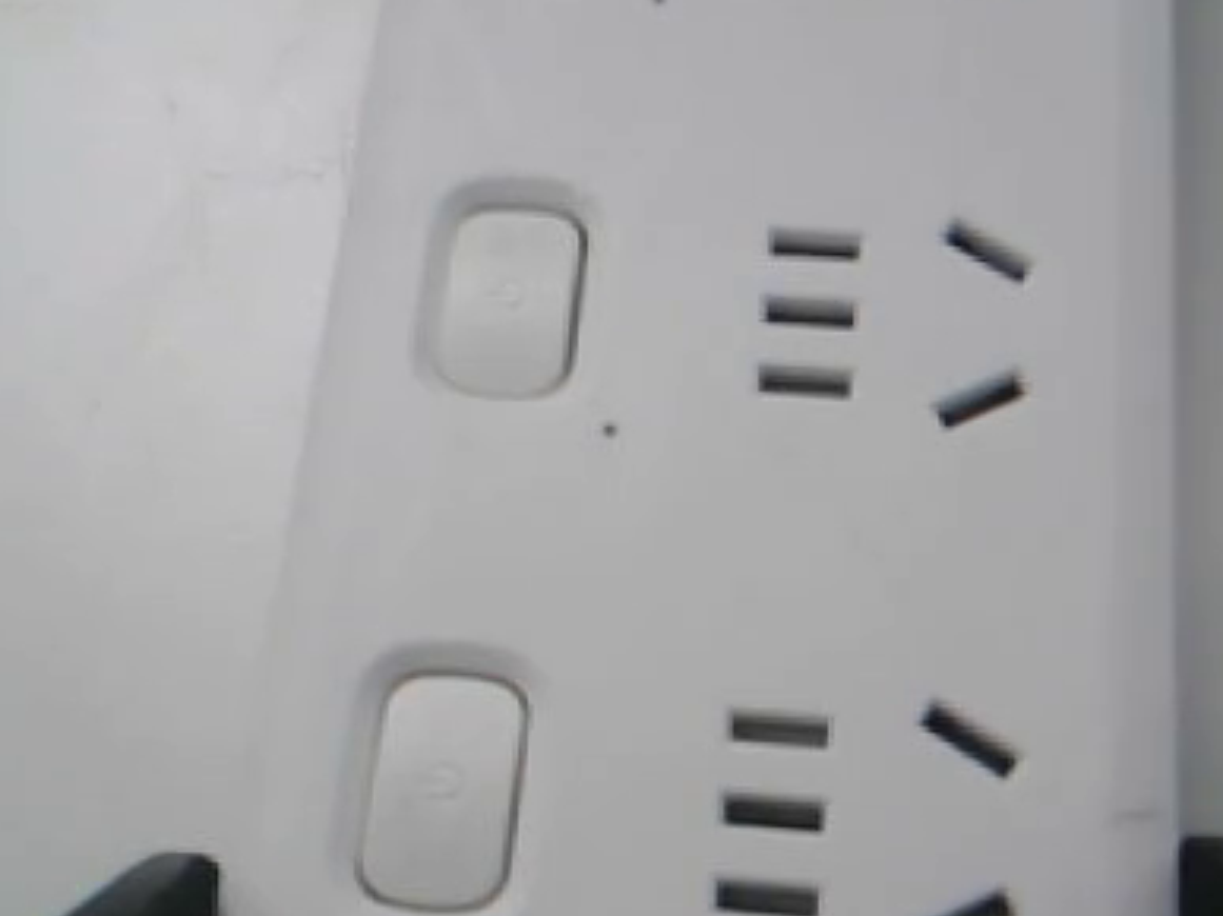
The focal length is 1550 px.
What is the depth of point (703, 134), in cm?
12.3
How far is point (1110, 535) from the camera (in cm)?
11.2
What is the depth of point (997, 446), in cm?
11.4
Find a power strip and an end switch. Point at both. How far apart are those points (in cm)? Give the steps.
Power strip: at (715, 554), depth ≈ 11.1 cm
End switch: at (447, 784), depth ≈ 10.8 cm
Offset in the image plane ≈ 2.5 cm
Depth offset = 11.1 - 10.8 = 0.3 cm
Distance = sqrt(offset in the image plane^2 + depth offset^2) = sqrt(2.5^2 + 0.3^2) = 2.5 cm
